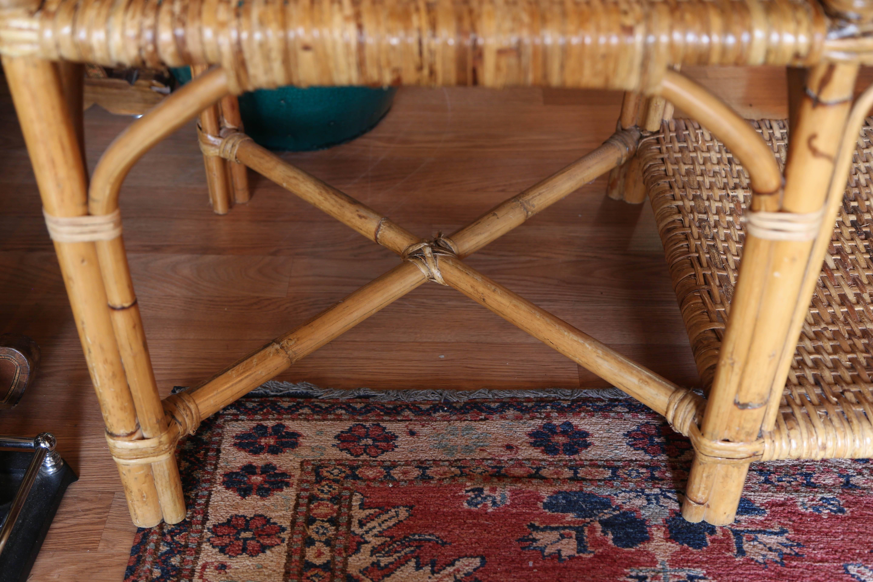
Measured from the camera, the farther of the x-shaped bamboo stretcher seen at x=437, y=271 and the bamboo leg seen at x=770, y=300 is the x-shaped bamboo stretcher.
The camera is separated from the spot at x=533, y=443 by 112 centimetres.
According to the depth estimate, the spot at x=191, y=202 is 142 centimetres from the camera.
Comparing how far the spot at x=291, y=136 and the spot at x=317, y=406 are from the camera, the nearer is the spot at x=317, y=406.
